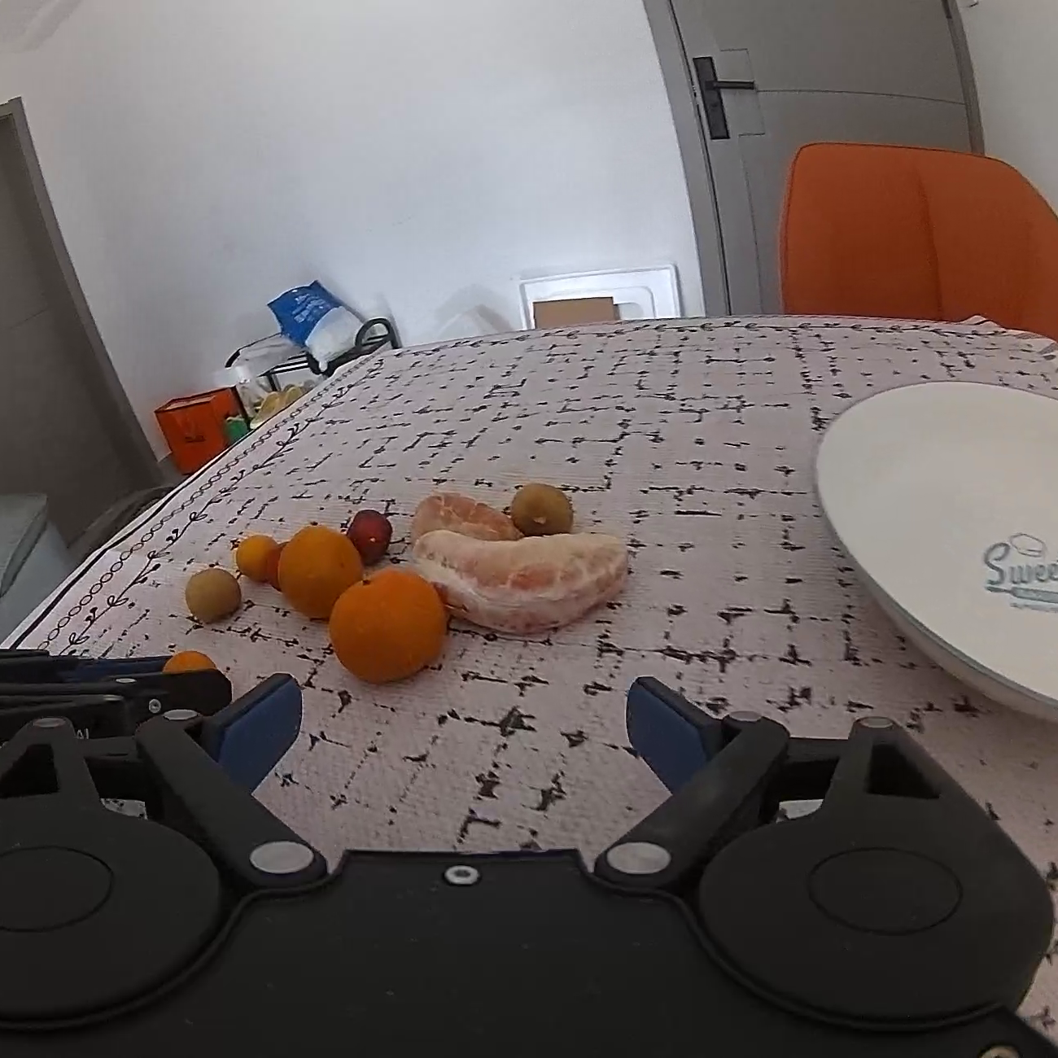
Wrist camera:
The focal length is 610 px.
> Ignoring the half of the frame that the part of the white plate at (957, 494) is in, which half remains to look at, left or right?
Left.
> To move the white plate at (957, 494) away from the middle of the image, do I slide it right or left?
Right.
